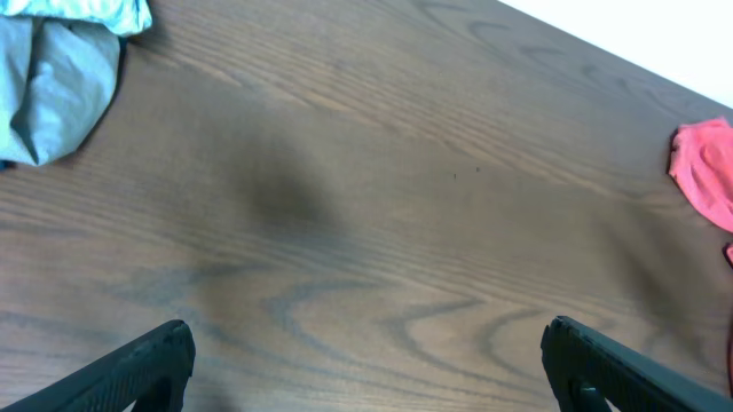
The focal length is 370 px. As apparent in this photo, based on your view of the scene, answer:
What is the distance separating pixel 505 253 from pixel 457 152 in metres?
0.134

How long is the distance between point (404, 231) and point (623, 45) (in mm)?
630

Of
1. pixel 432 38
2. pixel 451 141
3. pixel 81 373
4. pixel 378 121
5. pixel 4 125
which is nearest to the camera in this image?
pixel 81 373

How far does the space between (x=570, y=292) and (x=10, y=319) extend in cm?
51.9

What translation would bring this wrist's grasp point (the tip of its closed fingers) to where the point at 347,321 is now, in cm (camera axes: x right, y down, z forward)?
(-1.9, 6.8, 23.7)

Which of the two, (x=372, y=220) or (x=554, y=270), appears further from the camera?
(x=554, y=270)

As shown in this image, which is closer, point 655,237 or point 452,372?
point 452,372

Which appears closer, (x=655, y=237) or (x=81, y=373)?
(x=81, y=373)

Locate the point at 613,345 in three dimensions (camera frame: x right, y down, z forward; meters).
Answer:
(0.050, 0.028, 0.076)

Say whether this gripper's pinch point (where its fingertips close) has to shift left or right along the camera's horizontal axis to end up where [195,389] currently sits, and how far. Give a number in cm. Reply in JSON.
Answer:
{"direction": "left", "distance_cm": 12.8}

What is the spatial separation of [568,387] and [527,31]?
2.226ft

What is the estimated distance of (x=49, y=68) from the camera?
27.4 cm

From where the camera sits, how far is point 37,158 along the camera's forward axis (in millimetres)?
261

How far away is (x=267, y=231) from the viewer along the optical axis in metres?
0.336

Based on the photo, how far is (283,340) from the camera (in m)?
0.306

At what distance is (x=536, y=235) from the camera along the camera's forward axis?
454 mm

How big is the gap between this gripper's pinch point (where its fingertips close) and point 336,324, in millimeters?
243

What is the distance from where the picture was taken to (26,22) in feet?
0.816

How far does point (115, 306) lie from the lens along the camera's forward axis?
27.2cm

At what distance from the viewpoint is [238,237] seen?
32.5 centimetres

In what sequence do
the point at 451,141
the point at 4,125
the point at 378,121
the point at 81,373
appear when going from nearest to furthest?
1. the point at 81,373
2. the point at 4,125
3. the point at 378,121
4. the point at 451,141

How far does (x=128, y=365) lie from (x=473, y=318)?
13.94 inches

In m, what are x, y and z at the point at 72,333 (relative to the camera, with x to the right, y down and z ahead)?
(-0.208, 0.088, 0.257)

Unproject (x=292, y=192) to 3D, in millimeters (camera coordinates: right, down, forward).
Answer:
(-74, -14, 359)

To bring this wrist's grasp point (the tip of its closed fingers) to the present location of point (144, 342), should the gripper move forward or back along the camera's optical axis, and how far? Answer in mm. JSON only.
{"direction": "back", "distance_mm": 18}

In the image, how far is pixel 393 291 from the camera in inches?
14.11

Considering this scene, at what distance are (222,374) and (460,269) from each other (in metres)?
0.246
